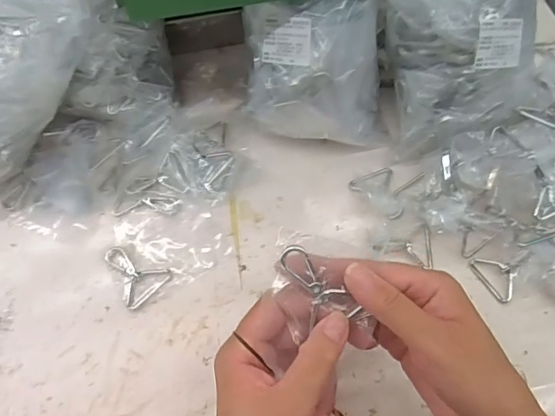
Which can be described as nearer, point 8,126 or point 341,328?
point 341,328

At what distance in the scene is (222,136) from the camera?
493 mm

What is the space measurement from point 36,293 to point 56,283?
0.019 m

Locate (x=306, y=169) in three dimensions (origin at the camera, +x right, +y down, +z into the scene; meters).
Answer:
(0.031, -0.041, 0.476)

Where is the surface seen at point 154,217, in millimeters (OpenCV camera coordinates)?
(-123, 10, 456)

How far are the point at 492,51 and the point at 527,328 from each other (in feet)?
0.796

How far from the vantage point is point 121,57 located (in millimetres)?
444

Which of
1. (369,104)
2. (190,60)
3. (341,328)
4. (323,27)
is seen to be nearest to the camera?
(341,328)

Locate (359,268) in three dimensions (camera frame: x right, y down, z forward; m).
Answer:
(0.052, 0.039, 0.284)

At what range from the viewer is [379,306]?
0.276 metres

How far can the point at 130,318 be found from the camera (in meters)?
0.408

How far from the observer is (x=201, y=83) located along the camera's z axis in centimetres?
53.2

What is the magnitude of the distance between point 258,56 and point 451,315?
0.286 meters

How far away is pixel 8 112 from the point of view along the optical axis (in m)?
0.405

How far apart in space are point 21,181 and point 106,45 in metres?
0.165

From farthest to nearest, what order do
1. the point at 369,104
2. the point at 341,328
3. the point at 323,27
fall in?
the point at 369,104 → the point at 323,27 → the point at 341,328

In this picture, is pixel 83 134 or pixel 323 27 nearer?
pixel 323 27

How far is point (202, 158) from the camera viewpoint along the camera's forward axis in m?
0.454

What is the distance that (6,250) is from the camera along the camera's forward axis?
1.447ft

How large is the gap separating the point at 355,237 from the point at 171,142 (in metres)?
0.207

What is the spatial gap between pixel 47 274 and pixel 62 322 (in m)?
0.050

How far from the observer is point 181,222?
45.0 cm

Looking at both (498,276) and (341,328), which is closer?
(341,328)
